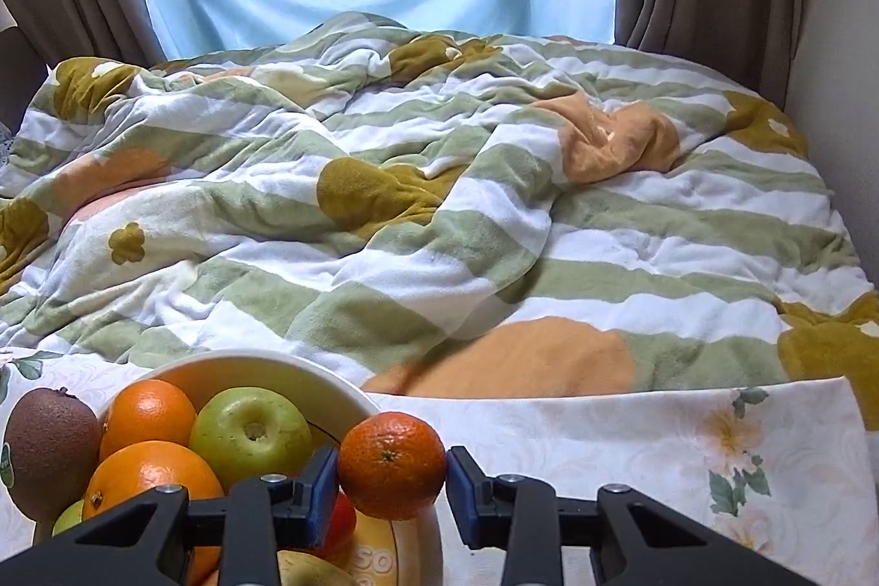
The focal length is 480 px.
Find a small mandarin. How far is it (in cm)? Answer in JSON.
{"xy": [391, 464], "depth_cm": 12.3}
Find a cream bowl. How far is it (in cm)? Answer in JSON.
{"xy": [267, 366], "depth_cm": 21.5}
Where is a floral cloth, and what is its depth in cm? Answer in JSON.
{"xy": [641, 457], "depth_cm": 19.6}
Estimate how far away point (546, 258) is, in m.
0.512
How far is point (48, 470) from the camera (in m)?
0.162
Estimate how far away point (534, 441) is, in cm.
21.6
